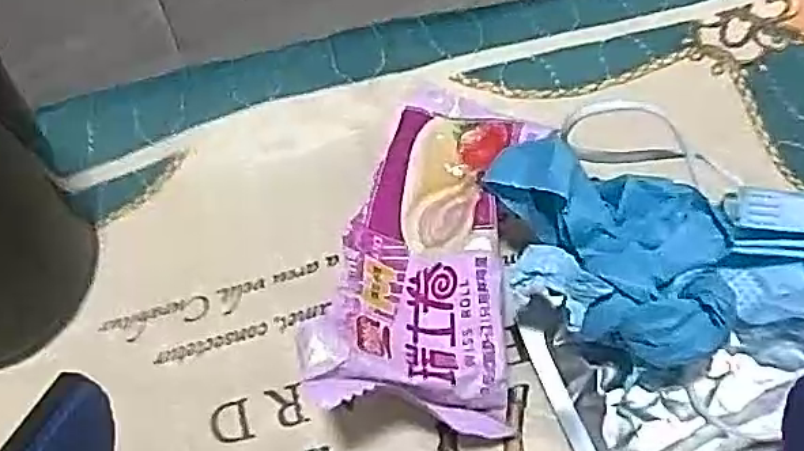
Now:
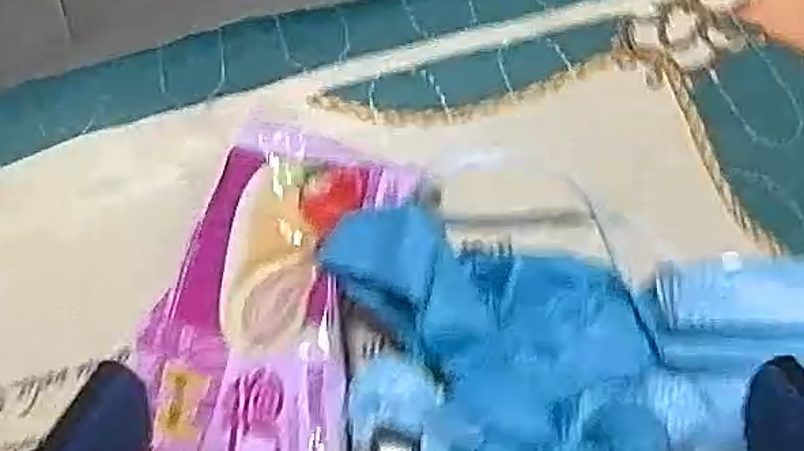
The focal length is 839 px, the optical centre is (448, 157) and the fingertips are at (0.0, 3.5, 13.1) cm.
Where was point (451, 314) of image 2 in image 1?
[584, 214]
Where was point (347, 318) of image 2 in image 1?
[502, 225]
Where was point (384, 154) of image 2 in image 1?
[519, 115]
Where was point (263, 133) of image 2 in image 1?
[427, 98]
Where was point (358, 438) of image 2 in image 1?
[514, 308]
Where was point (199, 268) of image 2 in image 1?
[383, 193]
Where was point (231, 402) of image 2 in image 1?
[413, 289]
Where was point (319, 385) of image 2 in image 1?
[483, 271]
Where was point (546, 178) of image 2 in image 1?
[649, 127]
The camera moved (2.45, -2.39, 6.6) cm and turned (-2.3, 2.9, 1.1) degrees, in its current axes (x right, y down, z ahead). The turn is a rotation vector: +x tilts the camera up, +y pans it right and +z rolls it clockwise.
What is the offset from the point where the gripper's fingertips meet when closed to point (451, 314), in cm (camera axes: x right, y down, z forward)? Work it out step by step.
In image 1: (584, 214)
Lens distortion: small
Without the rotation = (584, 214) rotated by (2.3, -2.9, -1.1) degrees = (541, 178)
Parallax in y = 178 - 314 = -136 px
Pixels from centre = 178 - 157 = 21 px
Depth = (focal length * move down - pixels from centre * move ahead) / parallax = (839 * (-2.39) - 21 * 6.6) / (-136) = (-2005.21 - 138.6) / (-136) = -2143.81 / (-136) = 15.8 cm
Right of the camera = (x - centre x) * depth / focal length = (451 - 448) * 15.8 / 839 = 0.1 cm
Down from the camera = (y - centre y) * depth / focal length = (314 - 157) * 15.8 / 839 = 3.0 cm
Offset = (right, down, depth) - fingertips = (0.1, 3.0, 15.8) - (0.0, 3.5, 13.1) = (0.1, -0.5, 2.7) cm
If I closed now, would that point be between the fingertips? no
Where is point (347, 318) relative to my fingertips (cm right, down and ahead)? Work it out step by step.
In image 1: (502, 225)
Lens distortion: small
Without the rotation = (502, 225) rotated by (2.3, -2.9, -1.1) degrees = (460, 190)
Parallax in y = 190 - 318 = -128 px
Pixels from centre = 190 - 157 = 33 px
Depth = (focal length * move down - pixels from centre * move ahead) / parallax = (839 * (-2.39) - 33 * 6.6) / (-128) = (-2005.21 - 217.8) / (-128) = -2223.01 / (-128) = 17.4 cm
Right of the camera = (x - centre x) * depth / focal length = (347 - 448) * 17.4 / 839 = -2.1 cm
Down from the camera = (y - centre y) * depth / focal length = (318 - 157) * 17.4 / 839 = 3.3 cm
Offset = (right, down, depth) - fingertips = (-2.1, 3.3, 17.4) - (0.0, 3.5, 13.1) = (-2.1, -0.2, 4.3) cm
If I closed now, would that point be between the fingertips? no
